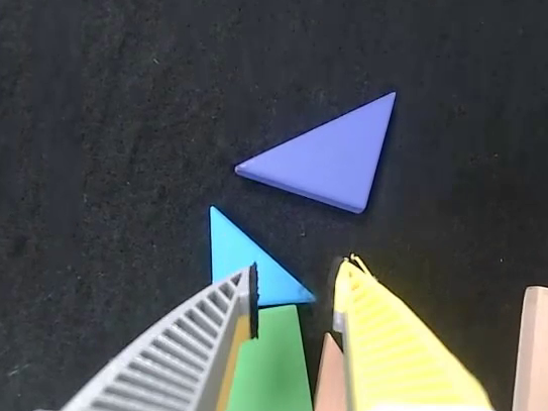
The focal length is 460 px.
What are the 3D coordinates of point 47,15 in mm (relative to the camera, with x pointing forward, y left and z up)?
(176, 85, 72)

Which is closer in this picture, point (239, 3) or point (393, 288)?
point (393, 288)

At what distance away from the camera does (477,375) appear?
157mm

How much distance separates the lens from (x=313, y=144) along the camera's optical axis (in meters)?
0.16

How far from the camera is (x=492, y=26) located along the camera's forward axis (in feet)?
0.62

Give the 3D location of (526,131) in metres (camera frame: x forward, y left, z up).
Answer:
(0.179, -0.098, 0.029)

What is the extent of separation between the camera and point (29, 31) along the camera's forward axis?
0.17m

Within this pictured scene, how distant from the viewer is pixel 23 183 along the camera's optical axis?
0.528 ft

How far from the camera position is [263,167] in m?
0.16

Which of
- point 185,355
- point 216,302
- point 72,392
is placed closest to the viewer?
point 185,355

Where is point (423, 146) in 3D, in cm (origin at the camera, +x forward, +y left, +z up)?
(17.5, -5.7, 2.2)

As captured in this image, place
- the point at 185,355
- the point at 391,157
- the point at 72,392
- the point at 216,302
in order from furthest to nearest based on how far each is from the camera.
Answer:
the point at 391,157 → the point at 72,392 → the point at 216,302 → the point at 185,355

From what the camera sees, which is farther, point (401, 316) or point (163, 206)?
point (163, 206)

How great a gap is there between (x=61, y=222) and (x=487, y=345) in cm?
15.3

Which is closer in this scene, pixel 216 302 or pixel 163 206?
pixel 216 302

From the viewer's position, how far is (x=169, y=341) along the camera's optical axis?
3.74 inches

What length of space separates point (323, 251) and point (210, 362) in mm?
80

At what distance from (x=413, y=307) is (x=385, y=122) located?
0.07 metres

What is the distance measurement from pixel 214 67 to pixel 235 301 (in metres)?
0.10

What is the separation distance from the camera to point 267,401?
141 mm

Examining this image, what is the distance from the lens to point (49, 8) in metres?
0.18

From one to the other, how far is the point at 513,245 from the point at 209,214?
11.1 cm
